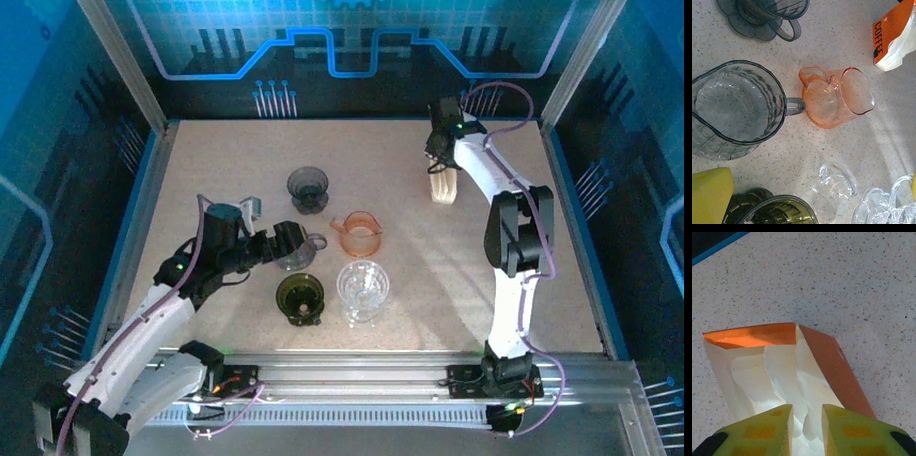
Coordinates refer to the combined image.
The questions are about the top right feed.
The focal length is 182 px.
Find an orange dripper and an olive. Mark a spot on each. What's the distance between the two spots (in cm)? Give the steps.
Orange dripper: at (833, 98), depth ≈ 26.7 cm
Olive: at (772, 212), depth ≈ 21.0 cm
Offset across the image ≈ 15.7 cm
Depth offset = 26.7 - 21.0 = 5.7 cm
Distance = √(offset across the image² + depth offset²) = √(15.7² + 5.7²) = 16.7 cm
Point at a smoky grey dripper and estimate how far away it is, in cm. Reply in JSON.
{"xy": [754, 27], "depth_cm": 27.1}
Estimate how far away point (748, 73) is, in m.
0.197
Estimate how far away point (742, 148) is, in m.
0.187
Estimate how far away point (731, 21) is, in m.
0.251
